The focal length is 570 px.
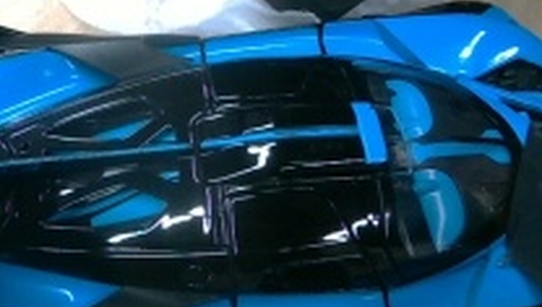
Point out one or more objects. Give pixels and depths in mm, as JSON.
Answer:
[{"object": "blue toy car", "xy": [243, 188], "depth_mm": 98}]

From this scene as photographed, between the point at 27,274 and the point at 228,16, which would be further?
the point at 228,16

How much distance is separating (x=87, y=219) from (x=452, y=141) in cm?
6.2

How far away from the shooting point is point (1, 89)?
100 mm

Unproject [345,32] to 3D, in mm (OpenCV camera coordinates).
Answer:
(15, -25, 116)

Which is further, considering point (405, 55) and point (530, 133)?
point (405, 55)

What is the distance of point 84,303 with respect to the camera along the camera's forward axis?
88 mm

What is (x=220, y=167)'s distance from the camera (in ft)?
0.32

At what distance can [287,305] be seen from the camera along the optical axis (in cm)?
9.5

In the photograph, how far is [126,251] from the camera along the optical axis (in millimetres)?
92

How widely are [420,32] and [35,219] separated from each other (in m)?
0.08

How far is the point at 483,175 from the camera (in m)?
0.10

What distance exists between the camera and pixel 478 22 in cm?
11.0

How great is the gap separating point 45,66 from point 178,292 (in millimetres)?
49

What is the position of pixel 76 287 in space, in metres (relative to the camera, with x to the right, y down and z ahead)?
(-0.031, 0.022, 0.089)

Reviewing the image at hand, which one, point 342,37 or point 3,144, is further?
point 342,37

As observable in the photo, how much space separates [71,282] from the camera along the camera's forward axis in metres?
0.09
